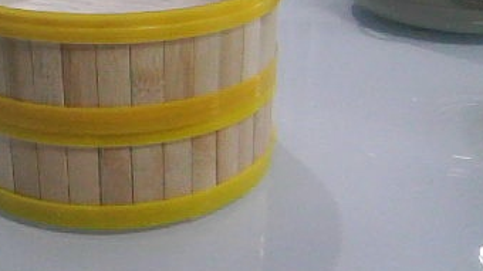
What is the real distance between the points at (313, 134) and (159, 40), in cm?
19.9
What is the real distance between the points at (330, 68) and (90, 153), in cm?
32.3
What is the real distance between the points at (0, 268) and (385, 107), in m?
0.337
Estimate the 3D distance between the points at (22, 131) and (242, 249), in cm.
13.9
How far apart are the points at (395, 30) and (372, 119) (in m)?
0.220
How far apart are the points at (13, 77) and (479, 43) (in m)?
0.502
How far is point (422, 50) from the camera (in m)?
0.684
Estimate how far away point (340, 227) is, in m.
0.408
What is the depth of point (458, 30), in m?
0.674
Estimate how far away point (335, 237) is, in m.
0.401
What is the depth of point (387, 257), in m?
0.383
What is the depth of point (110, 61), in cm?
36.3
